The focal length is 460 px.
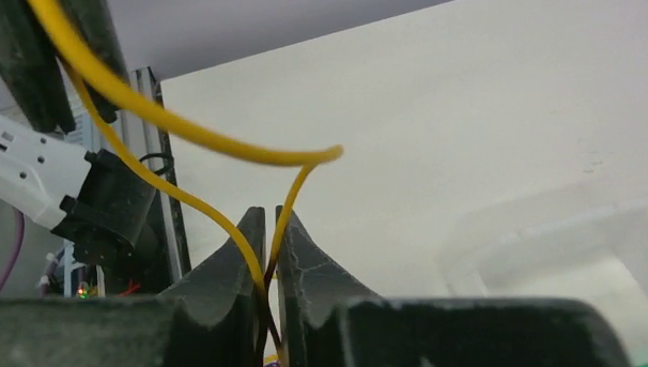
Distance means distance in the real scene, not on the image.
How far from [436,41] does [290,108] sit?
0.236 meters

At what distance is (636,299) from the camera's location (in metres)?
0.456

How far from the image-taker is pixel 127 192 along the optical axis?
0.387m

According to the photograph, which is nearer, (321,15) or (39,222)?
(39,222)

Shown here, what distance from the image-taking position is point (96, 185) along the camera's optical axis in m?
0.373

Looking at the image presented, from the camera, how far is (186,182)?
54.7 centimetres

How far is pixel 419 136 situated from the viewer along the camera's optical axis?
0.572 metres

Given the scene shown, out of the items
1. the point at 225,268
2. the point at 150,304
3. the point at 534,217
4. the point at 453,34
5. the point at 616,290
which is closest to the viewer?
the point at 150,304

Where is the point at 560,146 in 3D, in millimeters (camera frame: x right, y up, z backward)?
(269, 43, -556)

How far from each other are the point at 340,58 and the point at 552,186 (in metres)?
0.313

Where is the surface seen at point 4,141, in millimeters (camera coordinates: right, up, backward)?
(-247, 32, -331)

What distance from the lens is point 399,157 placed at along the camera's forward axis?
1.822ft

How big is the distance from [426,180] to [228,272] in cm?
46.8

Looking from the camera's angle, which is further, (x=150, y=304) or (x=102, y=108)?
(x=102, y=108)

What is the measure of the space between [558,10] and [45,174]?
0.699 m

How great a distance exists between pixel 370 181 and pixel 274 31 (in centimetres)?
31.3

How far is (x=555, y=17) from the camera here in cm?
68.3

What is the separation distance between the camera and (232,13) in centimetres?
65.1

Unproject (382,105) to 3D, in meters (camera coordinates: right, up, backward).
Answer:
(0.073, 0.101, -0.602)

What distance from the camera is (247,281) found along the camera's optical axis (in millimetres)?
86

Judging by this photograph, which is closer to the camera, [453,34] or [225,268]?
[225,268]

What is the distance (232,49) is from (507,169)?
1.404ft

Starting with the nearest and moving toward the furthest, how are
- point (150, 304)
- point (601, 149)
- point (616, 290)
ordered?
point (150, 304)
point (616, 290)
point (601, 149)
